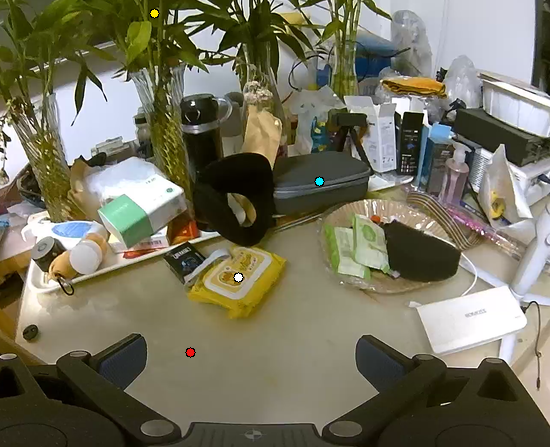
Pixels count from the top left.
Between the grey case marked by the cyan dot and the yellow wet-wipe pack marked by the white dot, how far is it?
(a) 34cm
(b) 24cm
b
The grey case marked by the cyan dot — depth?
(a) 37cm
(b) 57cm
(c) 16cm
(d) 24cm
b
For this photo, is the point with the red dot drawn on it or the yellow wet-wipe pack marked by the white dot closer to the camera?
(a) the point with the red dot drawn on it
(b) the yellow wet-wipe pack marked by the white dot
a
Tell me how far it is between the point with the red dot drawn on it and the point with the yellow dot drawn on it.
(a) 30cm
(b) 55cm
b
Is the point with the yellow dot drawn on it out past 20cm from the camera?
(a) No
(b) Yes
b
